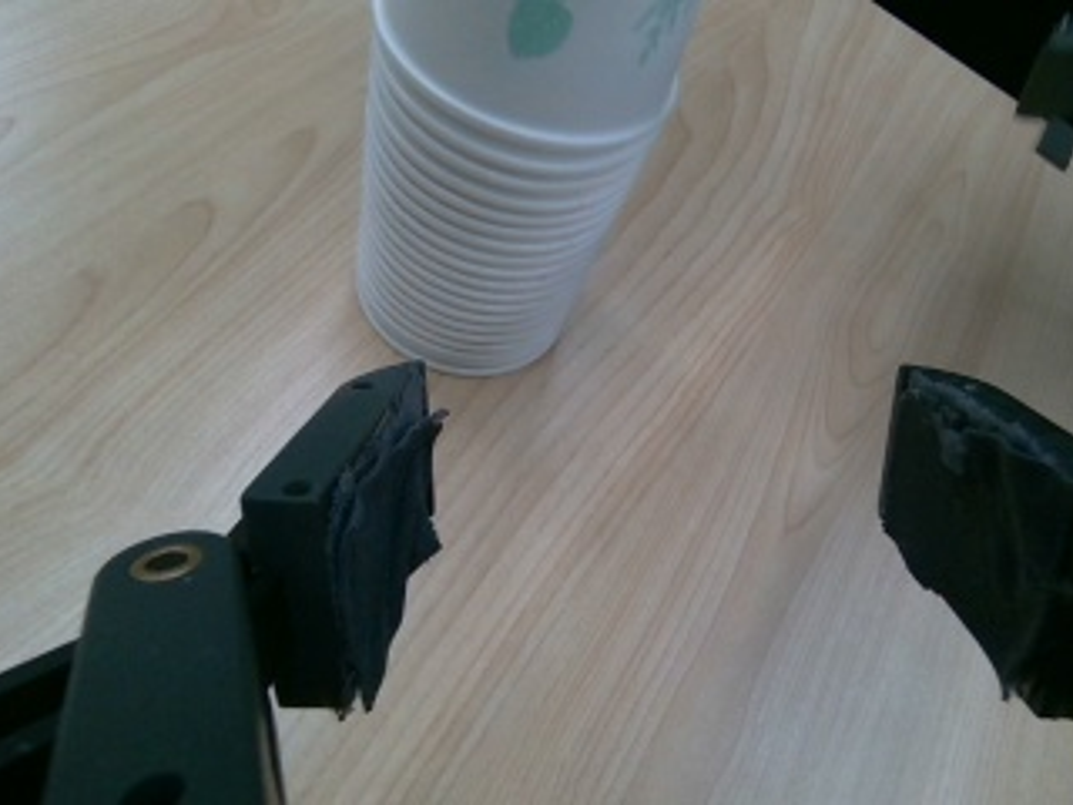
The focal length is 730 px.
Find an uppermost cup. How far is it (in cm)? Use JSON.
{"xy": [558, 68], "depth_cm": 14.2}
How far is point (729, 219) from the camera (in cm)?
31.0
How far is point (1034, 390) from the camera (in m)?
0.318
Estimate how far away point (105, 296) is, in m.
0.214
